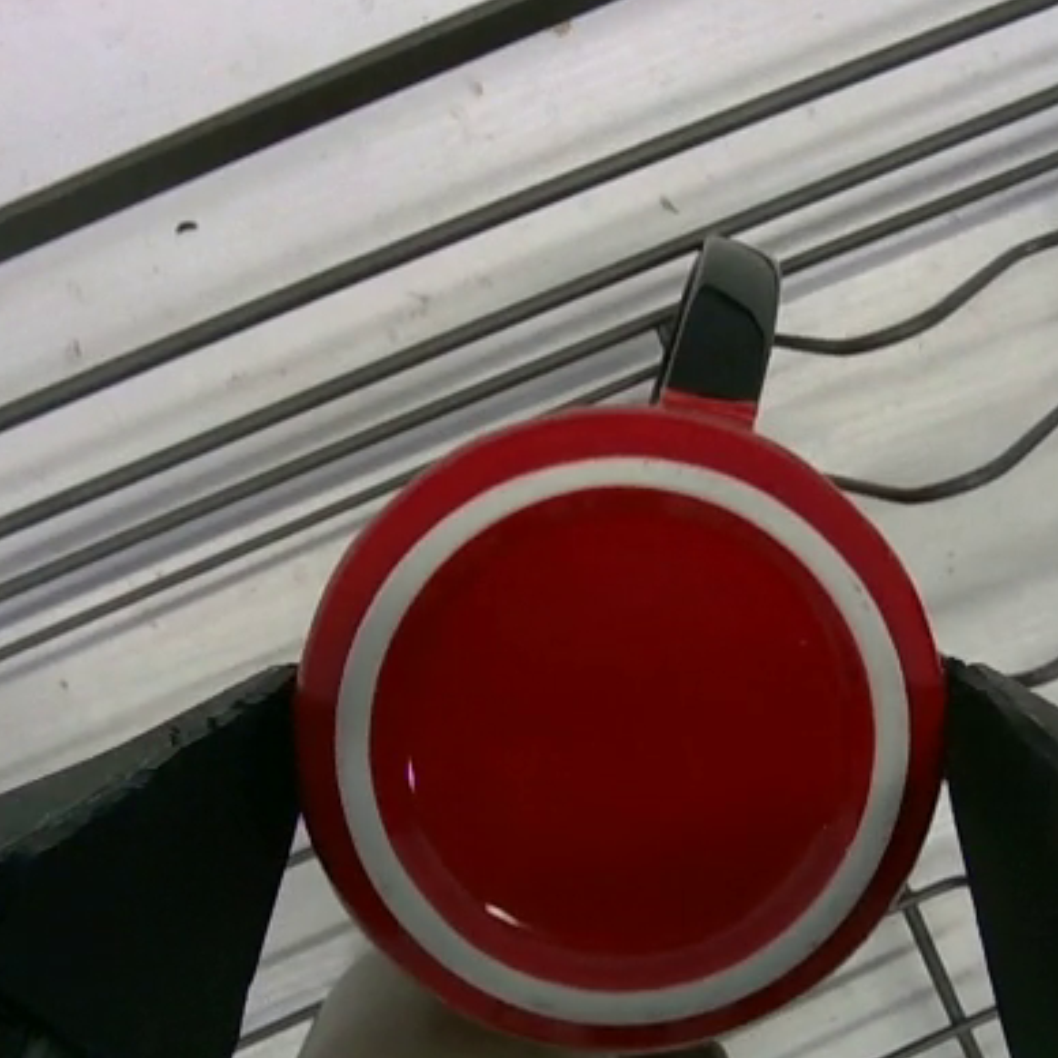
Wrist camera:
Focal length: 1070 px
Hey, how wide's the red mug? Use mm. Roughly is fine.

83 mm

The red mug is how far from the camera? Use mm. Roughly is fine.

135 mm

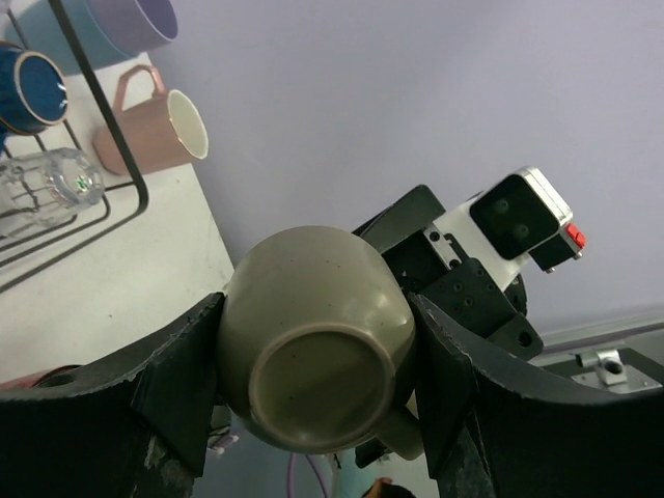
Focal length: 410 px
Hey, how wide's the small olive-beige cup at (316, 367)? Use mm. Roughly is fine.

60 mm

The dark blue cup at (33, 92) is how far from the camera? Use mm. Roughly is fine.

286 mm

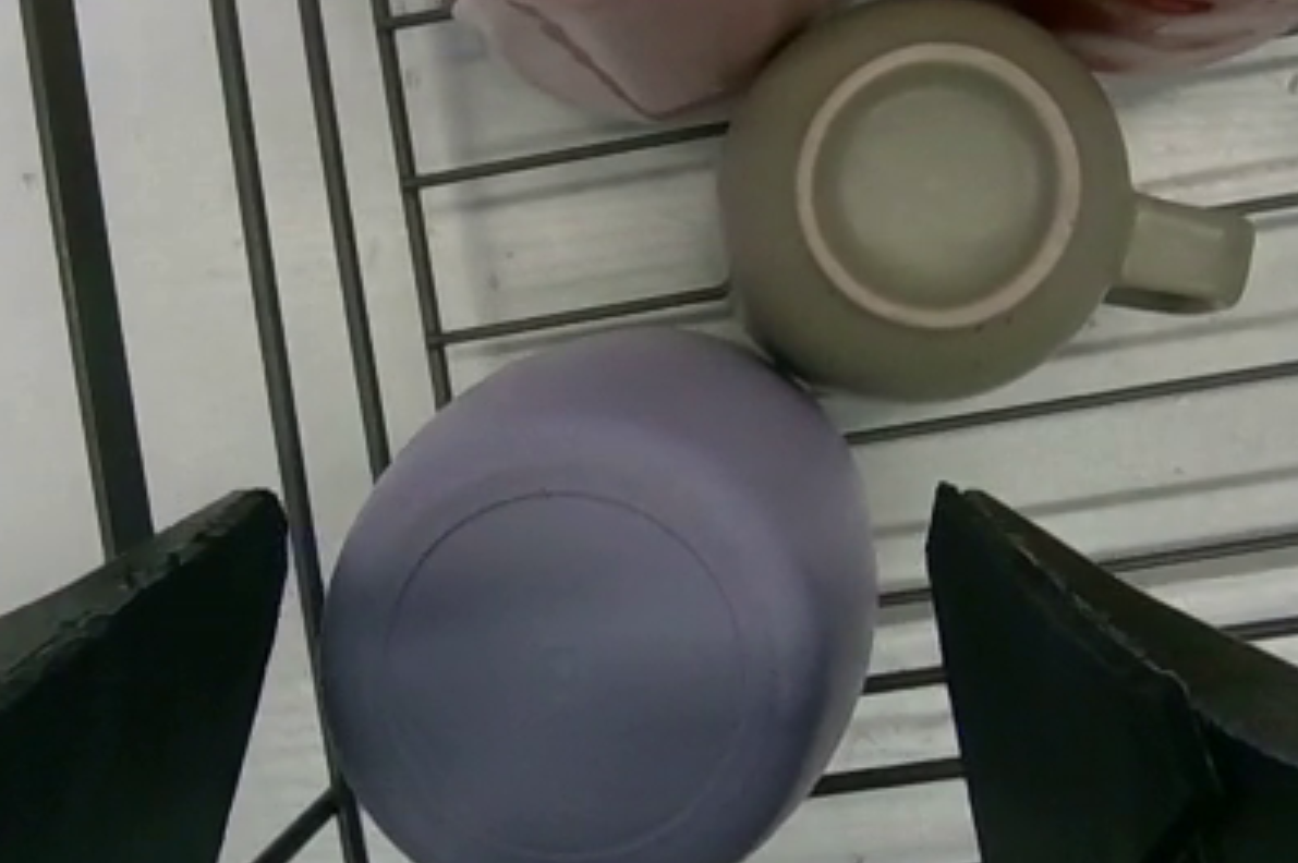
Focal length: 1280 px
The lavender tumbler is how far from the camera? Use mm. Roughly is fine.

128 mm

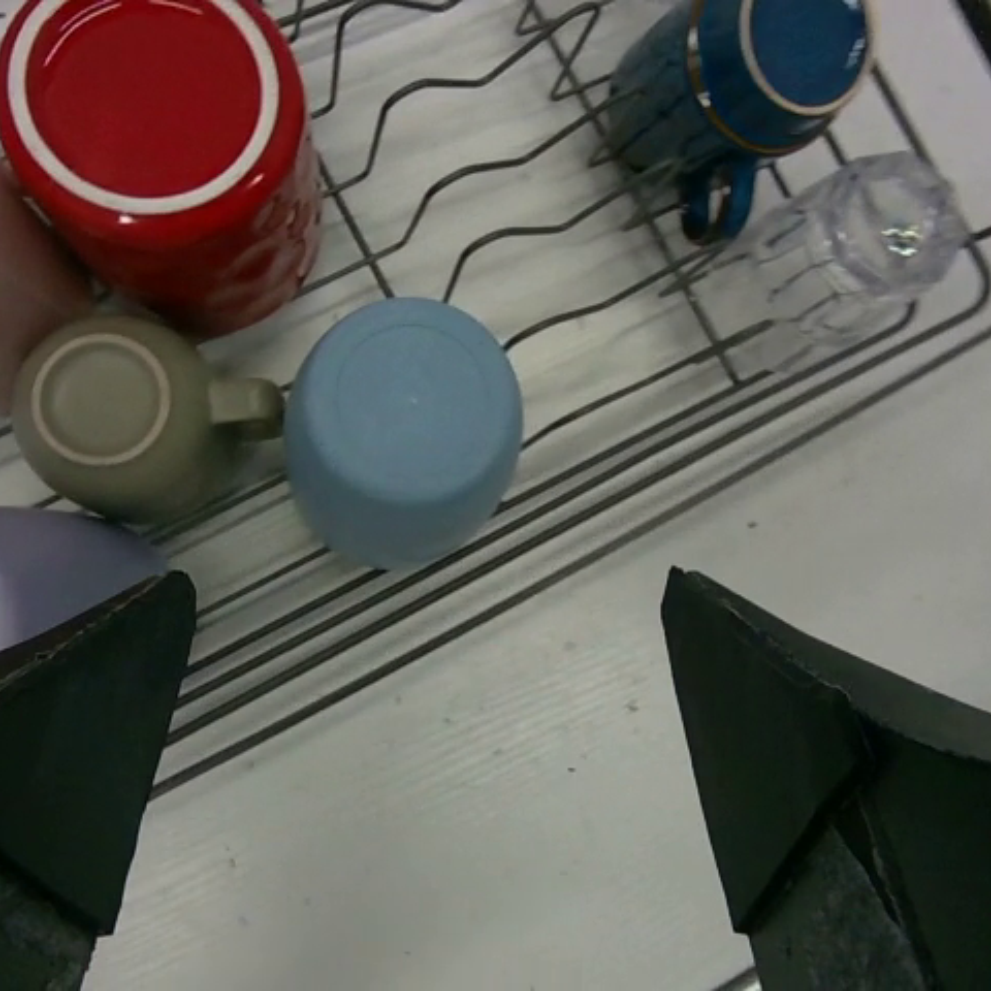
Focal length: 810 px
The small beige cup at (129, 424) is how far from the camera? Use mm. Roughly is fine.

239 mm

